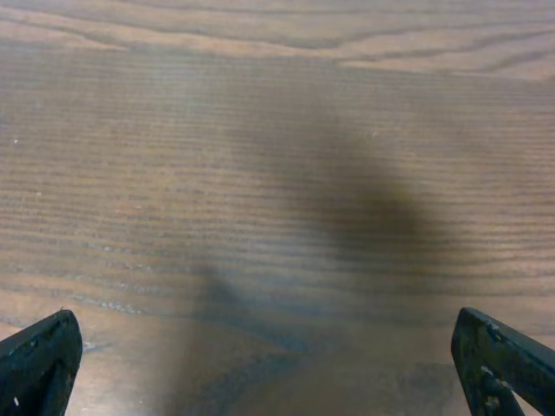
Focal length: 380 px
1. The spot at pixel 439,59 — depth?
Depth: 25.7 cm.
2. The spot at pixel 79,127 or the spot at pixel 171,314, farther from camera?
Farther: the spot at pixel 79,127
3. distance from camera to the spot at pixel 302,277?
The depth is 17.8 cm.
